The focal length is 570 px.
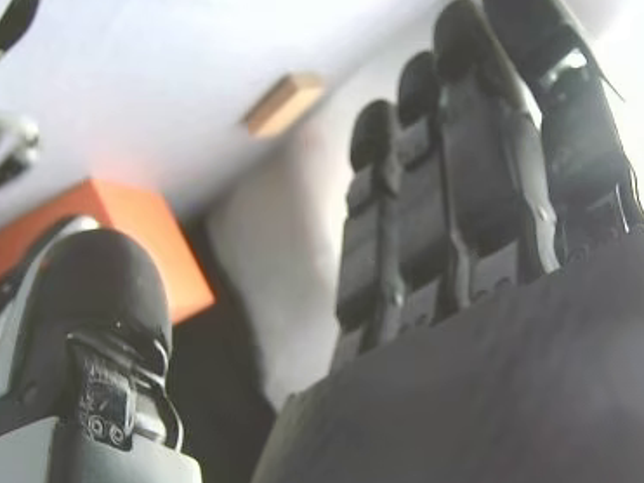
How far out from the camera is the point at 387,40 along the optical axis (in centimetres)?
43.8

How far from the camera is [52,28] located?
0.850 ft

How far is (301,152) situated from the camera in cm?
52.7

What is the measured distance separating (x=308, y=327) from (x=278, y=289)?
4.9 cm

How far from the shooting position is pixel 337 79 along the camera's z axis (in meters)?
0.461

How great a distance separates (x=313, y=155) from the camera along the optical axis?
0.522 meters

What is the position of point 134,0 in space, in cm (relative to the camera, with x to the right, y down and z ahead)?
(-8.3, -10.7, 26.7)

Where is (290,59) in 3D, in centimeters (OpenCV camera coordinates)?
(-2.0, -12.3, 39.1)

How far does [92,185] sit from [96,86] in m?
0.113

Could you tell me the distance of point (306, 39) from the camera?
1.226ft

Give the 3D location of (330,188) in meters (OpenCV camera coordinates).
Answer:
(0.008, -0.048, 0.522)

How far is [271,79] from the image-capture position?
1.324 feet

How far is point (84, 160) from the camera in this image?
1.258ft

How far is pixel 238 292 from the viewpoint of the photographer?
629 mm
